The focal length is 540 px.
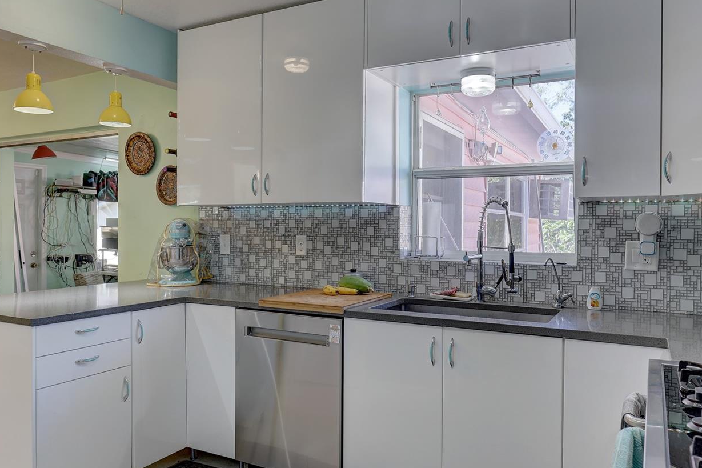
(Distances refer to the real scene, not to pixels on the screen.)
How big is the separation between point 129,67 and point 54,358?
170cm

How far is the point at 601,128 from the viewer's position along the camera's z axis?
218 centimetres

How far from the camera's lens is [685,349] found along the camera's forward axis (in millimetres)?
1651

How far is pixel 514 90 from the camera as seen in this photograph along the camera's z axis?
278 centimetres

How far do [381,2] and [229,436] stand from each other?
231cm

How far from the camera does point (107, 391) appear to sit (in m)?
2.44

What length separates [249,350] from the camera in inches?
105

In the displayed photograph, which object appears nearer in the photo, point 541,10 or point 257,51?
point 541,10

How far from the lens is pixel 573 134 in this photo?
2.59 m

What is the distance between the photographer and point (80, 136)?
13.9ft

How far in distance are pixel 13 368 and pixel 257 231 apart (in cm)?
154

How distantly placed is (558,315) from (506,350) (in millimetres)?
347

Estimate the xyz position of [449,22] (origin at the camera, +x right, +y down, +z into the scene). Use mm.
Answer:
(456, -976, 2457)

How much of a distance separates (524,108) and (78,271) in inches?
246

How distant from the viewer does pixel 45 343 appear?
2.17 m

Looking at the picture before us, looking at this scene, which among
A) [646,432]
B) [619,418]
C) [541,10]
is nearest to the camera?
[646,432]

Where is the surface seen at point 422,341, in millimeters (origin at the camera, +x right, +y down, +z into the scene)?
(300, 446, 2234)

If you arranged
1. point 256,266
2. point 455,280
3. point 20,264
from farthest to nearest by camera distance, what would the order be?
point 20,264
point 256,266
point 455,280

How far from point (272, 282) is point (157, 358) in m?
0.85

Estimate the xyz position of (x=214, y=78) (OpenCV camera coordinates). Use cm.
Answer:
(-80, -92, 313)

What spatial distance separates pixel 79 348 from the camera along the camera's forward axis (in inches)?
91.4

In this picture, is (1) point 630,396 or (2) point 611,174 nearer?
(1) point 630,396

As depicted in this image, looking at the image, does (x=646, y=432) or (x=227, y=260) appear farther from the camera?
(x=227, y=260)
